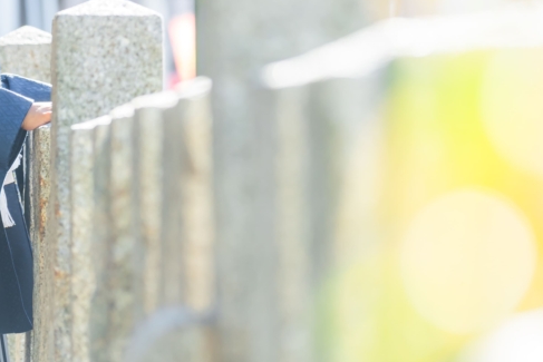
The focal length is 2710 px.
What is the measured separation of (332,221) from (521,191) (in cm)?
20

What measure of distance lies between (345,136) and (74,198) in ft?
7.91

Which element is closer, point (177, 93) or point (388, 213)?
point (388, 213)

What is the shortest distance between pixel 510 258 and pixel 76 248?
237 cm

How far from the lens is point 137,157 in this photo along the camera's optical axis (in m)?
4.32

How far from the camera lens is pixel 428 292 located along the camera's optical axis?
281 centimetres

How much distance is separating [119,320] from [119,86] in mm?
1095

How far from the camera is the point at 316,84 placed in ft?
9.30

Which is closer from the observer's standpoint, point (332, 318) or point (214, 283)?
point (332, 318)

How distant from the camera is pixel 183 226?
3.88 meters

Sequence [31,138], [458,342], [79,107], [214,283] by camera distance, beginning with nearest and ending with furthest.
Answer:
[458,342] → [214,283] → [79,107] → [31,138]

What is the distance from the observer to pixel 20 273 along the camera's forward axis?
6.32 metres

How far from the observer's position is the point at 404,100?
9.11ft

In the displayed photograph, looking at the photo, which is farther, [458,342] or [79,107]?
[79,107]

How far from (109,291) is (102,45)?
1.01 metres

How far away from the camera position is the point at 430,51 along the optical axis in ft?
9.03

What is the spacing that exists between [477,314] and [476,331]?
0.06ft

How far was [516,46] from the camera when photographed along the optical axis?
2.73 metres

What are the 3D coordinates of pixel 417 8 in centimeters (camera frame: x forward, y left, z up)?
(2488, -134, 158)

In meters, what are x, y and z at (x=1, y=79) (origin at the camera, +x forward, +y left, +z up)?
(6.36, 0.63, 0.24)

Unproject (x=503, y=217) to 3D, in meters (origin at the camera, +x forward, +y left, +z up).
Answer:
(2.81, -0.24, -0.04)

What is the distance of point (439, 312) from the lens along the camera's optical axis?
2.79m

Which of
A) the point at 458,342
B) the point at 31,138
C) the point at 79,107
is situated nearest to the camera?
the point at 458,342
